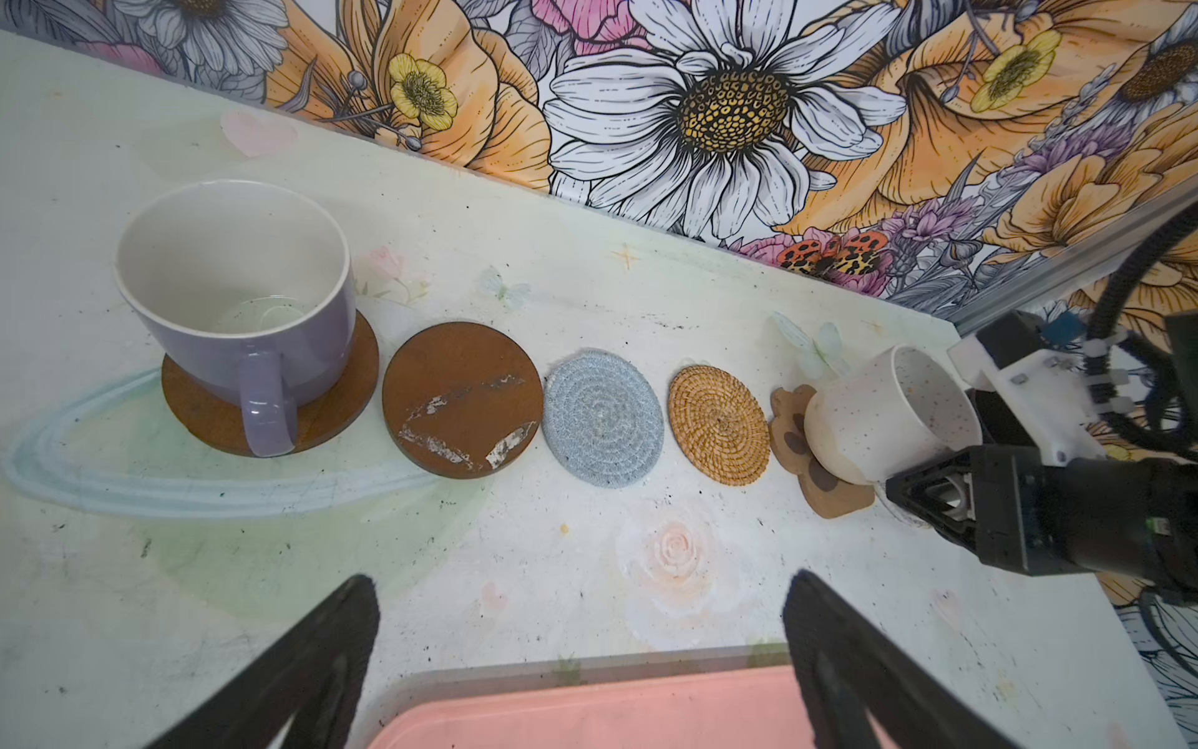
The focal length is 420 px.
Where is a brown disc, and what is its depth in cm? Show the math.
Pixel: (463, 399)
Opposite edges: (382, 400), (543, 400)
Apparent size = 543 - 382 = 161 px
Physical size ≈ 10.7 cm
Distance = focal length * physical size / apparent size = 420 * 10.7 / 161 = 27.9 cm
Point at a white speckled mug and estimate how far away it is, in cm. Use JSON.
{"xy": [892, 417], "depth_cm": 30.9}
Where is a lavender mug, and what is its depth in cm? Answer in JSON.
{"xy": [234, 279], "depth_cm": 24.2}
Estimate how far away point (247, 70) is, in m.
0.36
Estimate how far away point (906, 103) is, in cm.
40.6
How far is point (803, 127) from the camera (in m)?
0.42
